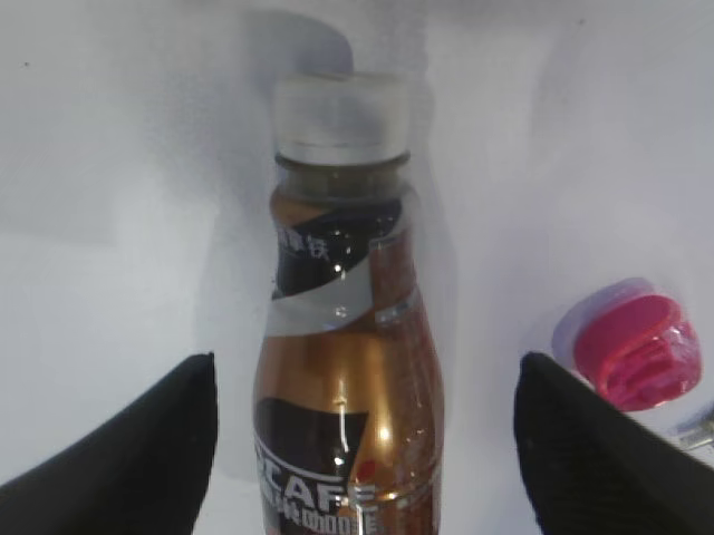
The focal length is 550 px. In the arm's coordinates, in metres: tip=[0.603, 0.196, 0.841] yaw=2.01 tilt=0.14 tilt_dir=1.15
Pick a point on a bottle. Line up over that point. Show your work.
Bottle: pixel (348, 395)
Spot straight below the gripper: (362, 353)
Offset right in the picture ≈ -0.004 m
Offset up in the picture ≈ -0.010 m
Picture right, in the arm's axes = (cos(yaw), sin(yaw)) = (cos(2.01), sin(2.01)) = (-0.425, 0.905)
Picture up, in the arm's axes = (-sin(yaw), cos(yaw)) = (-0.905, -0.425)
Move = offset right × picture right + offset up × picture up = -0.004 × (-0.425, 0.905) + (-0.010) × (-0.905, -0.425) = (0.011, 0.001) m
Target = tip + move = (0.603, 0.196) + (0.011, 0.001) = (0.614, 0.197) m
Length of the move = √(0.011² + 0.001²) = 0.011 m
Lined up before the move (within 0.02 m)? 0.011 < 0.02, so yes
